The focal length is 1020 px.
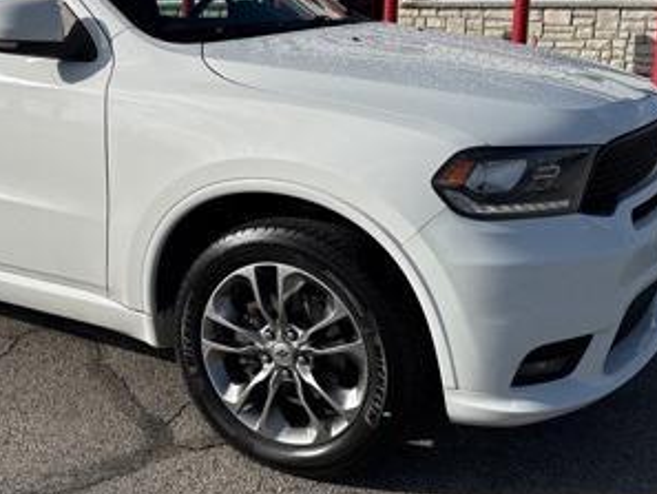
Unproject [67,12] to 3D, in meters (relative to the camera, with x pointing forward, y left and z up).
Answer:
(3.32, 0.87, 0.79)

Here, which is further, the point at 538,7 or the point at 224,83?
the point at 538,7

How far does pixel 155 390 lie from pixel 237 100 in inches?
49.6

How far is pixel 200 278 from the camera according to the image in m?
3.15

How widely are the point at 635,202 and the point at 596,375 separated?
0.52 meters

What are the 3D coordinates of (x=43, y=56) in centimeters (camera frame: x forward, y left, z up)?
(325, 94, 63)

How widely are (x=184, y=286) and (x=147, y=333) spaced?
284 millimetres

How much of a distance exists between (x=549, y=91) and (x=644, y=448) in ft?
4.00

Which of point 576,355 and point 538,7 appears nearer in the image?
point 576,355

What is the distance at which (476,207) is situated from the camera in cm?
281

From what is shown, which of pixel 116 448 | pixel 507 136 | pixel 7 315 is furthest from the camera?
pixel 7 315

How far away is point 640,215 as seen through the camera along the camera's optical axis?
3.18 meters

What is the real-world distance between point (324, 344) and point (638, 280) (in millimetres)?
916

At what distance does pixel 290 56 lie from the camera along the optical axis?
3233mm

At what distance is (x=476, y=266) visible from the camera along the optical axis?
9.12ft

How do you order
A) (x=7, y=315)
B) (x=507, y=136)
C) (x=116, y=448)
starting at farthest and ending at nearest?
(x=7, y=315), (x=116, y=448), (x=507, y=136)

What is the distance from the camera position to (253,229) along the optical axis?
120 inches

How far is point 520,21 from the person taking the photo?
13.7 metres

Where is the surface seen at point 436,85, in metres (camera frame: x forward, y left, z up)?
(2.99, -0.31, 0.47)

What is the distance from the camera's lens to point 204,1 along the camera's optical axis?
3805 millimetres

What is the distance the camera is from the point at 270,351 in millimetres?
3136

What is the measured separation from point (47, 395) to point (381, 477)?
1.26m
